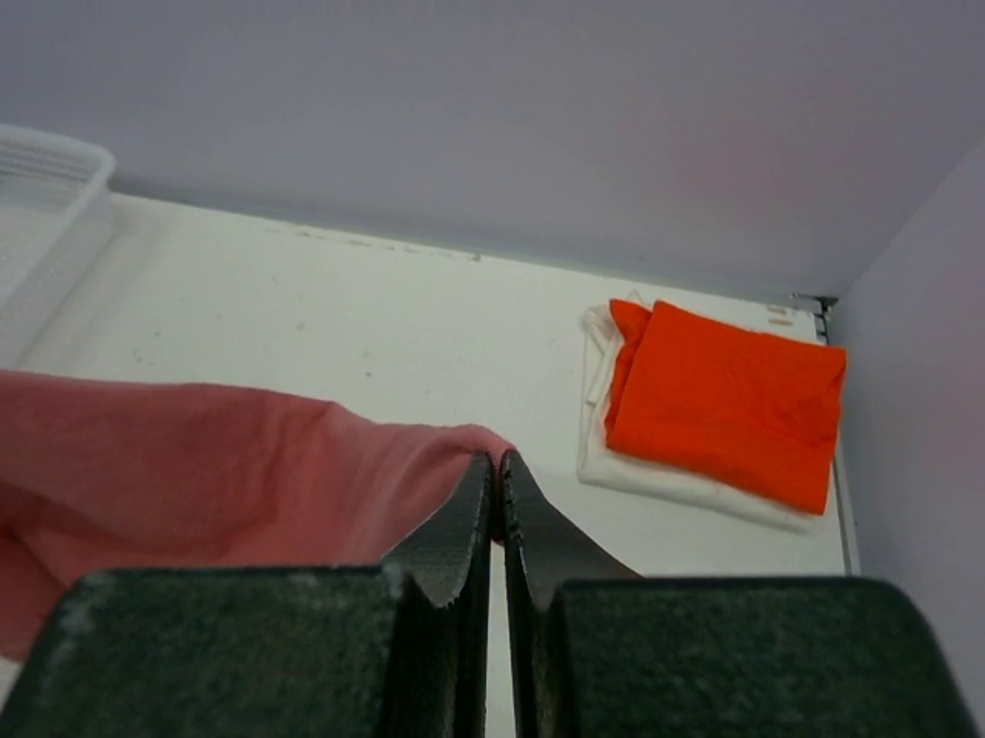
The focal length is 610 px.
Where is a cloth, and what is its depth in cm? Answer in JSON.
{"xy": [736, 406], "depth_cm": 64.2}
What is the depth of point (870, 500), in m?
0.666
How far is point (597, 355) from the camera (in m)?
0.718
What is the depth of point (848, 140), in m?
0.614
